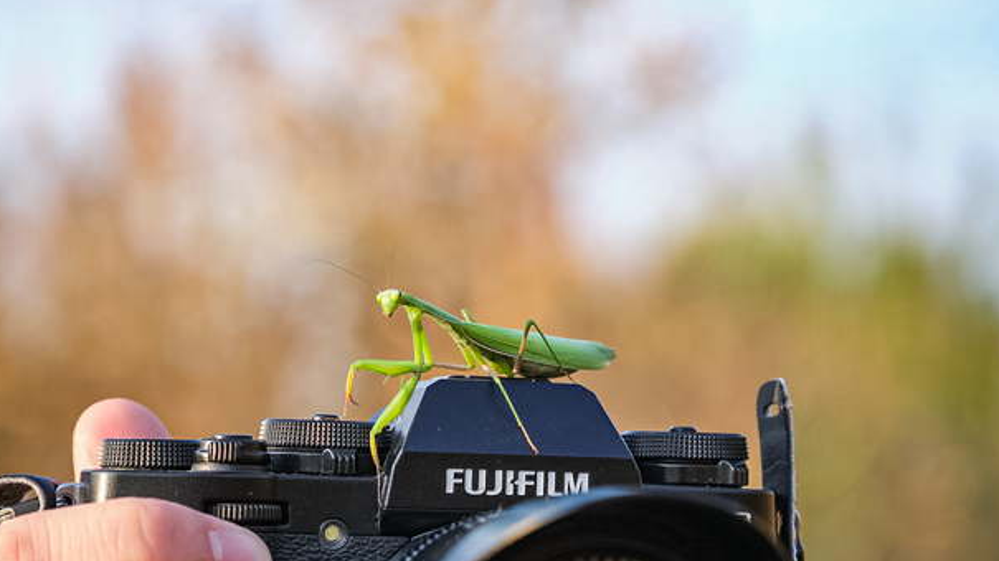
point (85,525) vs the praying mantis at (474,352) nearer: point (85,525)
the knurled control dial at (689,457) camera range (inches): 9.8
estimated 3D distance, the knurled control dial at (689,457) to the praying mantis at (474,352) (inches): 1.9
point (240,551) distance to camera (inches): 8.8
point (240,551)–point (182,471) distance (inches): 0.8
straight-line distance point (567,456) to point (85,525) (inches): 3.2
point (182,471) distance from lens (inches): 9.3
depth to point (567,456) (inches): 9.2
